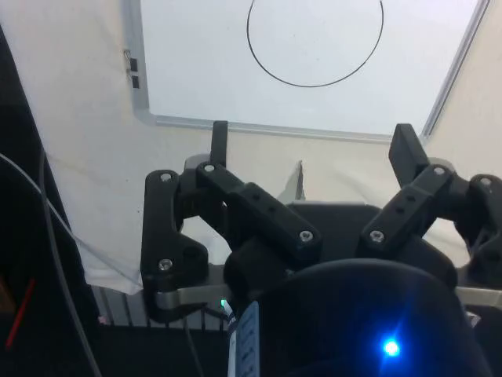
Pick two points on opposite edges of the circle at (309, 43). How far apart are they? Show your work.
Actual span ≈ 15.2 cm
Edges: (248, 43), (378, 43)
Span in the image = 378 − 248 = 130 px
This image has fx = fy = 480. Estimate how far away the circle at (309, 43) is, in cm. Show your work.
Distance from the camera = focal length × actual span / span in the image = 480 × 15.2 / 130 = 56.1 cm
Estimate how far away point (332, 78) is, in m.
0.59
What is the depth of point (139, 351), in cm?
106.6
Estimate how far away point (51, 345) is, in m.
1.09
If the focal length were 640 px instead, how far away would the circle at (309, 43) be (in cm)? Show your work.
Distance from the camera = focal length × actual span / span in the image = 640 × 15.2 / 130 = 74.8 cm
